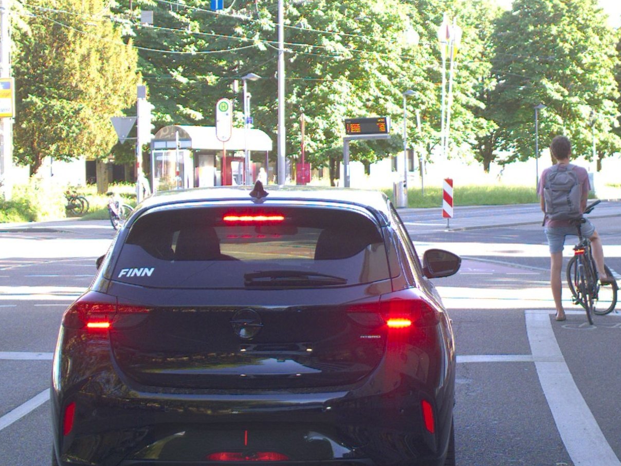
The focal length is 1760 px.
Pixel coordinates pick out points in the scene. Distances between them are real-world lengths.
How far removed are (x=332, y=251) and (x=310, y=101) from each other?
225ft

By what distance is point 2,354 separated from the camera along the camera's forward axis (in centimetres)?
1459

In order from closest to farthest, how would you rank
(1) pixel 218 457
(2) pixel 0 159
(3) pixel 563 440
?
(1) pixel 218 457 < (3) pixel 563 440 < (2) pixel 0 159

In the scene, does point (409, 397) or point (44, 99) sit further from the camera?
point (44, 99)

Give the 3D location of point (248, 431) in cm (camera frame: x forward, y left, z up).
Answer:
(693, 24, -77)

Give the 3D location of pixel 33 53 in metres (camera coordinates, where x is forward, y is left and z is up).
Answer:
(62.79, 9.85, 6.31)

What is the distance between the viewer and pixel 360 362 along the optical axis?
23.0ft

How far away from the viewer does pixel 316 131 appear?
250ft

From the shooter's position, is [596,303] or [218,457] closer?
[218,457]

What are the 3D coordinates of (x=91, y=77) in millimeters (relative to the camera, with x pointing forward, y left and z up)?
(62695, 7783, 5467)

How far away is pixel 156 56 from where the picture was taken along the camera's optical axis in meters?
75.3

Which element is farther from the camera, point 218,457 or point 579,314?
point 579,314

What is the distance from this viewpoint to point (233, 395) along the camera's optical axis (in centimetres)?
691

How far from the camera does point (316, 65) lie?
75837 mm

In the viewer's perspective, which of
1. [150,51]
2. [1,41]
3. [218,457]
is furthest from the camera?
[150,51]

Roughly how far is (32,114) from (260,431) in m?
49.1

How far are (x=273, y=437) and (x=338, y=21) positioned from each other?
6698 cm

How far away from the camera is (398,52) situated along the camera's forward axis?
78079 millimetres

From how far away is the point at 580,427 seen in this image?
415 inches

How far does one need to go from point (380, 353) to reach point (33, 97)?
49.1 m

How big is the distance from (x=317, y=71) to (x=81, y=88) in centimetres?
1497

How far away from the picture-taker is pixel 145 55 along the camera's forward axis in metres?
64.7

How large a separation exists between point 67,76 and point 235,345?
57.9 m
